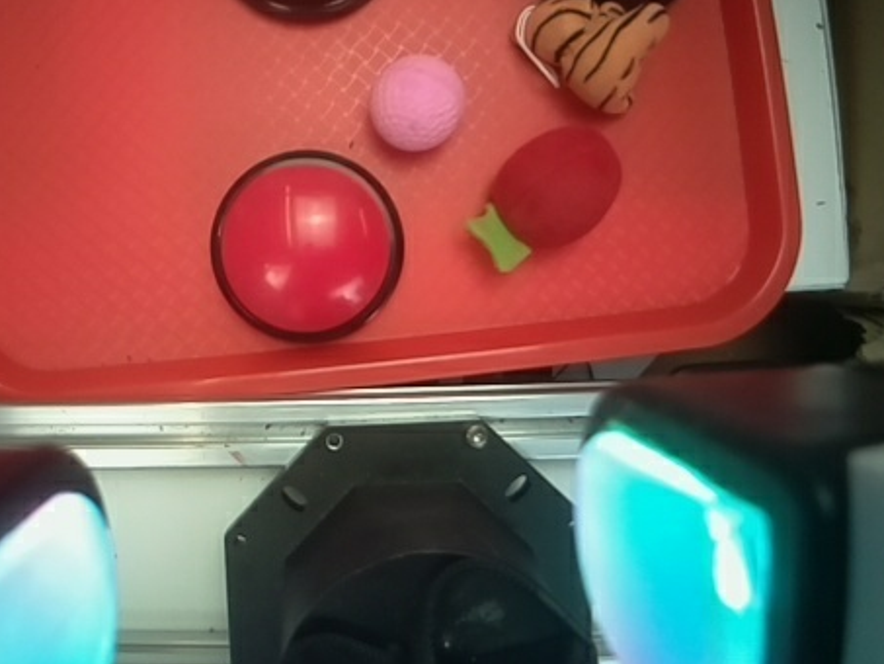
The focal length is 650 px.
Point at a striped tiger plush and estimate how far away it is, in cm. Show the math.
Pixel: (588, 45)
Opposite edges: (528, 9), (641, 63)
Size in pixels = √((641 − 528)² + (63 − 9)²) = 125 px
Physical size ≈ 5.5 cm
Distance from the camera = focal length × physical size ÷ size in pixels = 650 × 5.5 ÷ 125 = 28.6 cm
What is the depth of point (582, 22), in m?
0.272
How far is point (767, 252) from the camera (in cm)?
29.4
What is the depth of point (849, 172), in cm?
31.3
